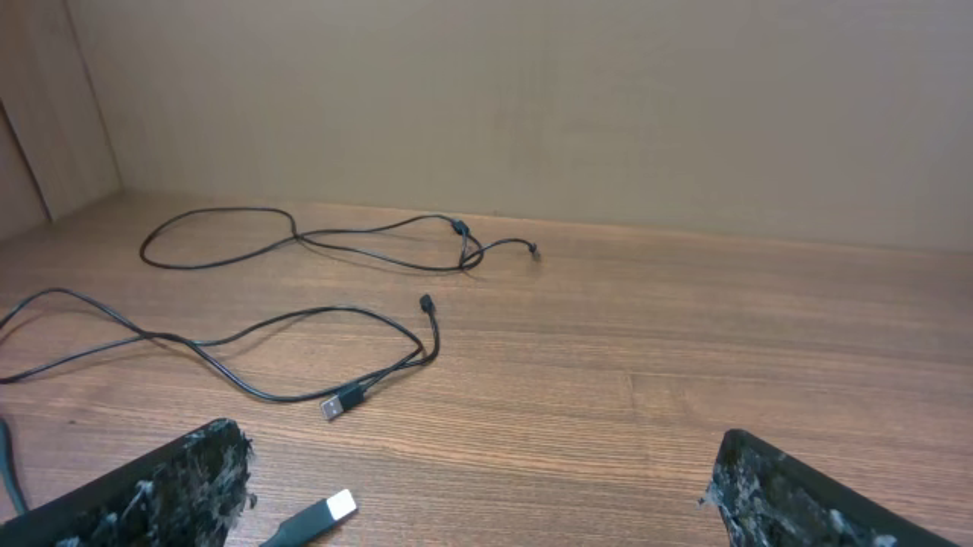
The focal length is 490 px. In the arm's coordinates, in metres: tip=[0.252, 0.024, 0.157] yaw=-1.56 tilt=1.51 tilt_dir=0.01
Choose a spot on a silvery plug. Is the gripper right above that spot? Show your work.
Silvery plug: pixel (329, 509)
Spot straight below the gripper: below the image
Error right in the image ~ -0.078 m
Error up in the image ~ 0.100 m
Image right, in the arm's axes = (cos(yaw), sin(yaw)) = (cos(-1.56), sin(-1.56)) = (0.011, -1.000)
Image up, in the arm's axes = (-sin(yaw), cos(yaw)) = (1.000, 0.011)
Move = error right * image right + error up * image up = -0.078 * (0.011, -1.000) + 0.100 * (1.000, 0.011) = (0.099, 0.079) m
Goal = tip + move = (0.252, 0.024) + (0.099, 0.079) = (0.351, 0.103) m
Length of the move = sqrt(0.099**2 + 0.079**2) = 0.127 m
Lined up (within 0.02 m)? 0.127 >= 0.02, so no
